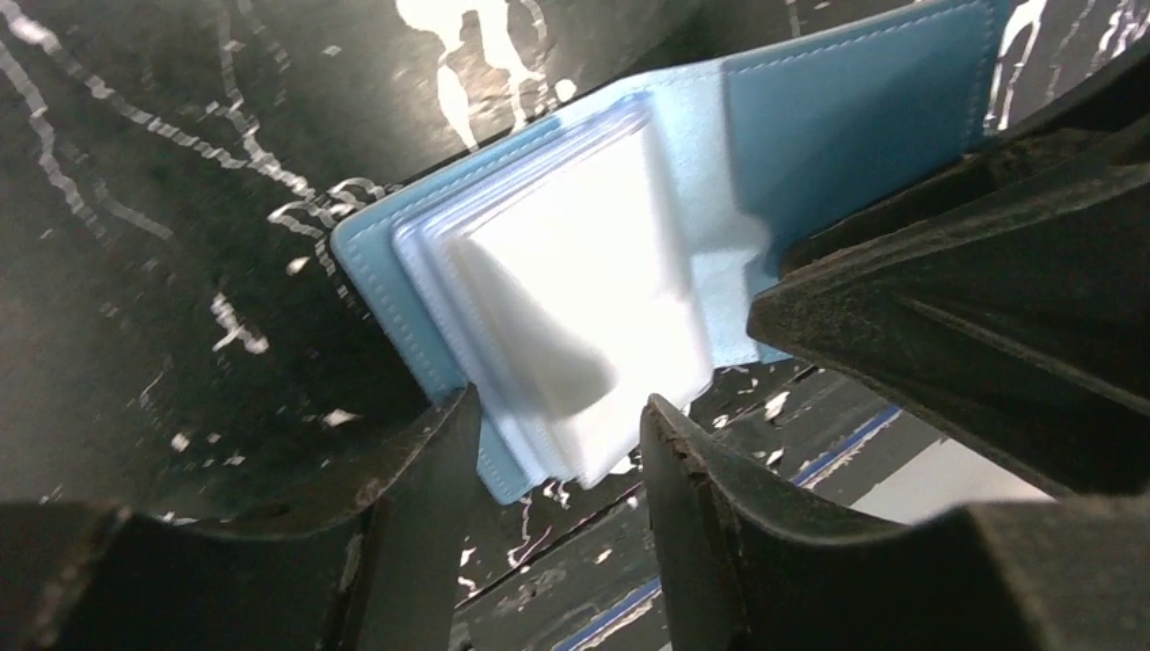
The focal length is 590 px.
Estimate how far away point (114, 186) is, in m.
0.106
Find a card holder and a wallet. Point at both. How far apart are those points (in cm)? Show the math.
Card holder: at (804, 125), depth ≈ 14.0 cm
Wallet: at (560, 270), depth ≈ 14.4 cm
Difference in the image plane ≈ 6.8 cm
Depth difference = 14.4 - 14.0 = 0.4 cm
Distance = sqrt(difference in the image plane^2 + depth difference^2) = sqrt(6.8^2 + 0.4^2) = 6.8 cm
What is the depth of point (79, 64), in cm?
9.6
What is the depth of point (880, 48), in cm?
12.6
